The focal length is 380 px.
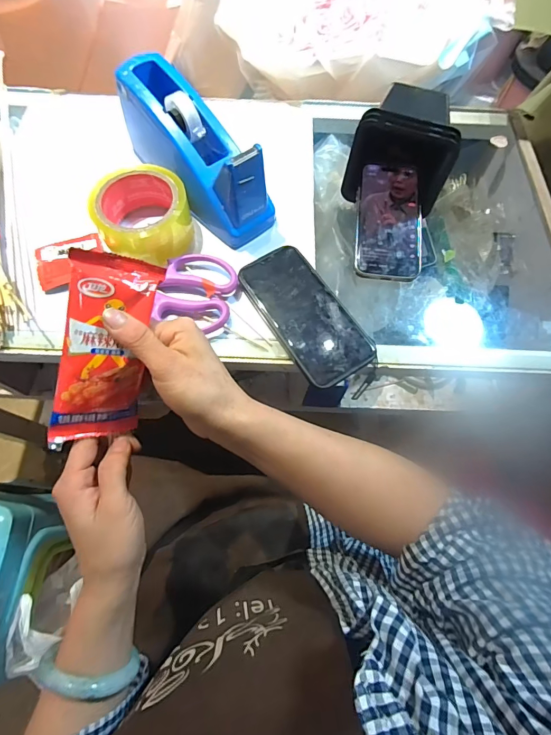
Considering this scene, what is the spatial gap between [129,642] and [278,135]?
581mm

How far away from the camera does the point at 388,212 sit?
43.0 cm

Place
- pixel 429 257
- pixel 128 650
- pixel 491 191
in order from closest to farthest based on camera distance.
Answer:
pixel 128 650 → pixel 429 257 → pixel 491 191

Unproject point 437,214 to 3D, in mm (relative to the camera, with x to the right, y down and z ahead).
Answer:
(229, -219, 532)

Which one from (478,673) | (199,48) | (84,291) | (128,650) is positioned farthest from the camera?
(199,48)

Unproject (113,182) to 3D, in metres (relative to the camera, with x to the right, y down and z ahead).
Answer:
(-0.177, -0.202, 0.401)

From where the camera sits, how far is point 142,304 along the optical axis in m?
0.27

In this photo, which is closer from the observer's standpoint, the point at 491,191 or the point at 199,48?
the point at 491,191

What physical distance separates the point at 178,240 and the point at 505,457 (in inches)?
38.14

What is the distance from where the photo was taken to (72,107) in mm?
535

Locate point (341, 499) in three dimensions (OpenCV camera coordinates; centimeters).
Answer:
(5.0, 9.8, 30.1)

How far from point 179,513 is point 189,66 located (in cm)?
107.4

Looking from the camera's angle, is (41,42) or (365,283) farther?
(41,42)

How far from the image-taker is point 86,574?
28.6 centimetres

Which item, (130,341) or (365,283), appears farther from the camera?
(365,283)

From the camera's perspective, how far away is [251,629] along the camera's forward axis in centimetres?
29.3

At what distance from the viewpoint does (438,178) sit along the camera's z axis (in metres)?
0.40

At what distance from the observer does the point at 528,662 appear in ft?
0.68

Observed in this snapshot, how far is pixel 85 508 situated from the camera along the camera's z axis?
280 millimetres

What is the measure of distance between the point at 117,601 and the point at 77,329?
19.6 centimetres

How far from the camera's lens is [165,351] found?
0.864 ft

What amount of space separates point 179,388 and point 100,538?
12.0 centimetres

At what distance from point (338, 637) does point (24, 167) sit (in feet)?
2.00
